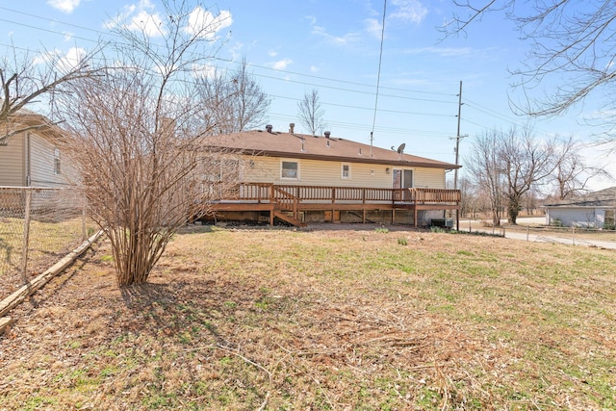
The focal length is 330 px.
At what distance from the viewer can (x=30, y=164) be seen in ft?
40.4

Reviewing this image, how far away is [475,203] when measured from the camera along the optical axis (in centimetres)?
4147

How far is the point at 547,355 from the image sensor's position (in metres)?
2.96

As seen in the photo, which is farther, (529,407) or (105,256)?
(105,256)

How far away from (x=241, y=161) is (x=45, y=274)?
10.8ft

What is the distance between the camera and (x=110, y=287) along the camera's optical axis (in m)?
4.00

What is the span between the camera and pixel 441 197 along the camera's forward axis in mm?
17297

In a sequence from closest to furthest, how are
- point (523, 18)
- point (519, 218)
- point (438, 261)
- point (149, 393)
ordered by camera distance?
point (149, 393) < point (523, 18) < point (438, 261) < point (519, 218)

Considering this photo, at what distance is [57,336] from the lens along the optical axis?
2.77 metres

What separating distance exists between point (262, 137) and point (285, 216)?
5719 millimetres

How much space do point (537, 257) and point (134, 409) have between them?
30.2ft

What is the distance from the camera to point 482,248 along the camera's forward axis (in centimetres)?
914

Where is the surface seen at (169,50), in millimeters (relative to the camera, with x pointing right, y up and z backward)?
(-1706, 1915, -4098)

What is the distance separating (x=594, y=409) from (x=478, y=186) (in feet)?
113

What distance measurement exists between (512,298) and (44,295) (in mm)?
5830

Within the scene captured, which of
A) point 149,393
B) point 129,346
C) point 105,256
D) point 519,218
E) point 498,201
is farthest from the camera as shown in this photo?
point 519,218

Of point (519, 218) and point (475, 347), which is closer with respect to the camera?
point (475, 347)

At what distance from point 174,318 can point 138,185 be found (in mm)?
1518

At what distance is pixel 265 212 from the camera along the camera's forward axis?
1362 cm

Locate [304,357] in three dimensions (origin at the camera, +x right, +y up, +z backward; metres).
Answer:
(-0.03, -1.23, -2.69)

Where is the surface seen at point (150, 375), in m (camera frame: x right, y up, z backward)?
(-1.10, -1.19, -2.32)

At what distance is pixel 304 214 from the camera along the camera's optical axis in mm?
15195

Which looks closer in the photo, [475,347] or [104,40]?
[475,347]
